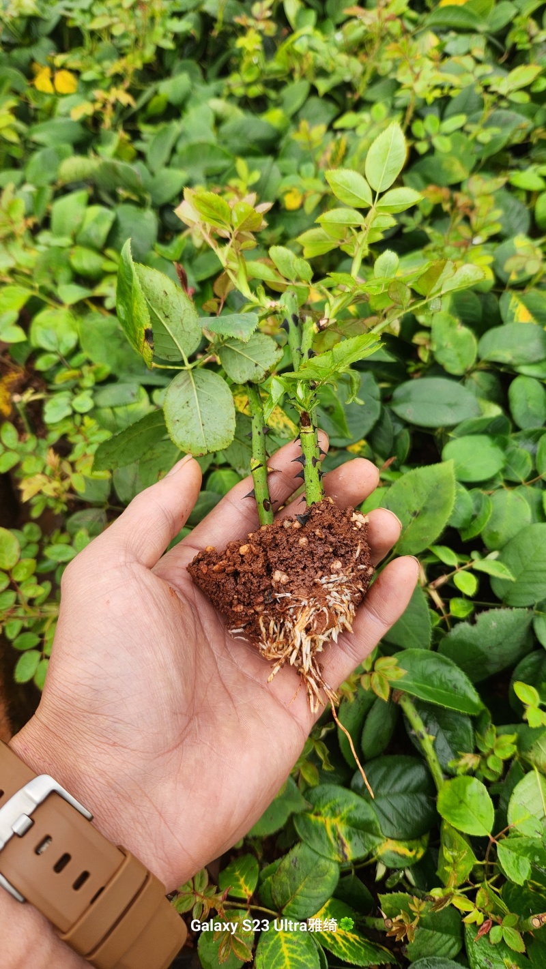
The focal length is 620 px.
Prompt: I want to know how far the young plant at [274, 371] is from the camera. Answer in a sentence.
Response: It's 17.5 centimetres away.

